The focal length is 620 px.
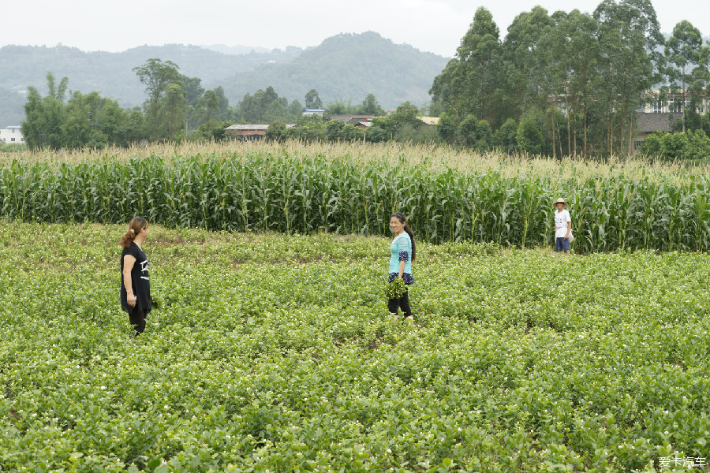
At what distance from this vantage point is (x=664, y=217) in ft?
49.6

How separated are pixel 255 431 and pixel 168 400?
92cm

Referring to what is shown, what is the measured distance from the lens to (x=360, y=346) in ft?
25.6

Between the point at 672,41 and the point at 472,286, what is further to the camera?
the point at 672,41

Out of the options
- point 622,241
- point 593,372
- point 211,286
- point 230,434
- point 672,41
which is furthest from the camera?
point 672,41

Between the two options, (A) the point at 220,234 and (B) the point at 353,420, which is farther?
(A) the point at 220,234

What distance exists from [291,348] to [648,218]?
11.1 metres

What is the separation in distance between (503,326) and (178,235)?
32.6 ft

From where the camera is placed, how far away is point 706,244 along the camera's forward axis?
49.1ft

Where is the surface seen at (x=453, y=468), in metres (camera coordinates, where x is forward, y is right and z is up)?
(5.06, 0.80, -1.90)

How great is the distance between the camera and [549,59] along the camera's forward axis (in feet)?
204

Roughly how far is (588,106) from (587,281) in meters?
54.5

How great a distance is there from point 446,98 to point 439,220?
62.8 m

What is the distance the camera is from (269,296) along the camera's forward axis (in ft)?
31.3

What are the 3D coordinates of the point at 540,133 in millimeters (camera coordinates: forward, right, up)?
(62938, 18843, 10442)

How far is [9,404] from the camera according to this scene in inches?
223

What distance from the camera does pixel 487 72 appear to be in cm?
6875

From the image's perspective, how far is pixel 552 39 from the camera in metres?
62.2

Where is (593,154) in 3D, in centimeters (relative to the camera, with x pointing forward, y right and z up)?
(6156, 2368, 818)

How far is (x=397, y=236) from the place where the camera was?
8.58 meters

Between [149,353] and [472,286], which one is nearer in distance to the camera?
[149,353]

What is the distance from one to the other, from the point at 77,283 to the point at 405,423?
7391mm

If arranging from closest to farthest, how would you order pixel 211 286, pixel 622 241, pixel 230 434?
pixel 230 434 → pixel 211 286 → pixel 622 241
